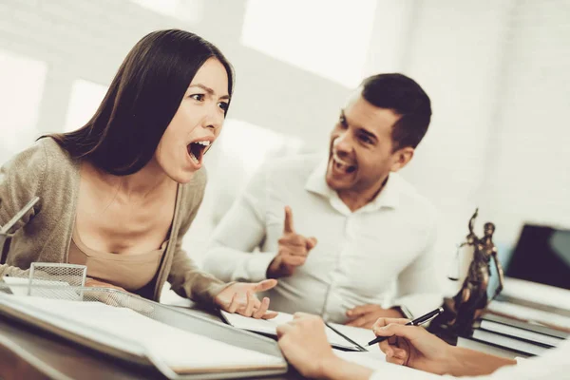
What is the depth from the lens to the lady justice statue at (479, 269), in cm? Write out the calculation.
Opposite edges: (493, 224), (448, 342)
Physical size parallel to the image plane ≈ 37.1 cm
Size in the image = √((493 - 448)² + (342 - 224)²) = 126 px
Focal length ≈ 540 px
Distance from the camera = focal length · physical size / size in the image = 540 · 37.1 / 126 = 159.0 cm
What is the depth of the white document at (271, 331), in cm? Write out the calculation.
Opposite edges: (224, 321), (362, 346)
Physical size parallel to the image plane ≈ 25.6 cm
Size in the image = √((362 - 224)² + (346 - 321)²) = 140 px
Distance from the camera = focal length · physical size / size in the image = 540 · 25.6 / 140 = 98.7 cm
